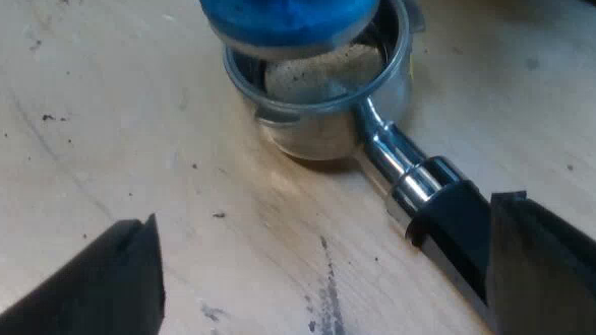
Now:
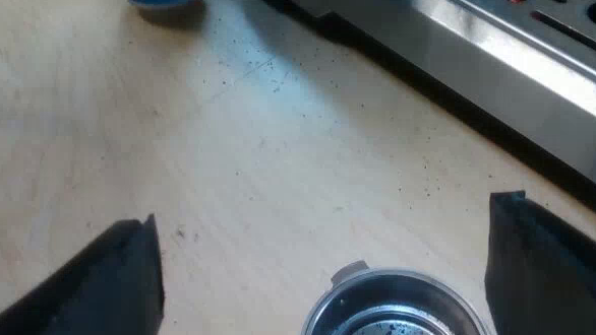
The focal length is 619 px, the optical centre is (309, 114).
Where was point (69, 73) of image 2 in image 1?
out of view
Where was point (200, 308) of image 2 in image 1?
[91, 58]
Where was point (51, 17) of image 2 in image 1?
out of view
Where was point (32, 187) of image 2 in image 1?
out of view
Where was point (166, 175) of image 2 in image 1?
out of view
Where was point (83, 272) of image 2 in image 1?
on the gripper
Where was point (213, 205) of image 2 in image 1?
out of view
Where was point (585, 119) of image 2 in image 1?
out of view
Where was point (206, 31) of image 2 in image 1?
out of view
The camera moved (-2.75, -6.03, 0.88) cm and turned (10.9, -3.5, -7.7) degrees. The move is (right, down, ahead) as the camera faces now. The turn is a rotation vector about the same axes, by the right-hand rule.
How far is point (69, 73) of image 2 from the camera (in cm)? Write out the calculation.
In image 1: out of view, so can't triangulate
Estimated depth ≈ 33.5 cm
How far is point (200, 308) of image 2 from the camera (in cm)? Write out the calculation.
In image 1: (91, 58)
Lens distortion: small
Without the rotation = (91, 58) rotated by (-10.9, 3.5, 7.7) degrees = (135, 150)
Parallax in y = 150 - 308 = -158 px
Pixels from centre = 150 - 114 = 36 px
Depth = (focal length · move down - pixels from centre · move ahead) / parallax = (619 · (-6.03) - 36 · 0.88) / (-158) = (-3732.57 - 31.68) / (-158) = -3764.25 / (-158) = 23.8 cm
